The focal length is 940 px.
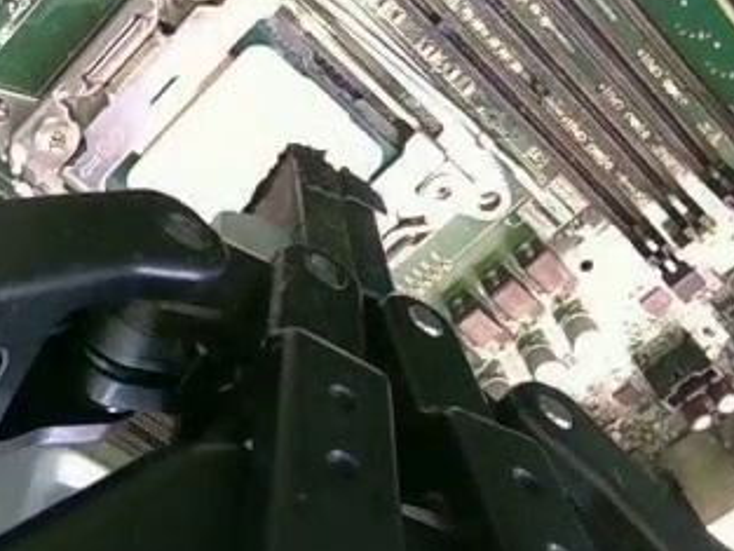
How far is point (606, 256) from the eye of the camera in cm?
22.9

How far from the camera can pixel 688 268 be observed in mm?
212

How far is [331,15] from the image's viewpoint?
18.4cm

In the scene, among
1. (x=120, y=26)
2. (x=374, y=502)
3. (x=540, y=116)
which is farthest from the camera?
(x=540, y=116)

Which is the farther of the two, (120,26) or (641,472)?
(120,26)

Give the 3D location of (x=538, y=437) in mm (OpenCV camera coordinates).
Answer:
(20, 19, 115)

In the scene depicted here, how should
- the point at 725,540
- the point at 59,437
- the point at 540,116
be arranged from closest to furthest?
the point at 59,437, the point at 540,116, the point at 725,540

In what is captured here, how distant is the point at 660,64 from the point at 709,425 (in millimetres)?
106

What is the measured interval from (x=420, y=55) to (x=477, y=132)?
0.072 feet

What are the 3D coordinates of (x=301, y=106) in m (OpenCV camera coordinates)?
(-0.013, -0.034, 0.187)

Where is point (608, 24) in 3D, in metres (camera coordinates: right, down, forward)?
(0.049, -0.051, 0.195)

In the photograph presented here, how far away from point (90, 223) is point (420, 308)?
49 millimetres

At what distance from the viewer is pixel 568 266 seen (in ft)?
0.75

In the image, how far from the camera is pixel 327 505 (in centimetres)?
7.7

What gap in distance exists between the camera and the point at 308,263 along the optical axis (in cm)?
12.5

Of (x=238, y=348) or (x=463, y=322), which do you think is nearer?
(x=238, y=348)

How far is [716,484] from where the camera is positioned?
24.9 cm

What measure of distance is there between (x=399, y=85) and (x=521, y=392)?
0.09 metres

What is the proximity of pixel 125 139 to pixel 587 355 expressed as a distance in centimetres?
12.2

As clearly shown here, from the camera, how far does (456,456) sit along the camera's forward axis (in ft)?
0.32

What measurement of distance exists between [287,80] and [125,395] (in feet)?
0.31

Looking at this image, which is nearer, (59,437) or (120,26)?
(59,437)

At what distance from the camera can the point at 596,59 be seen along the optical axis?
7.85 inches
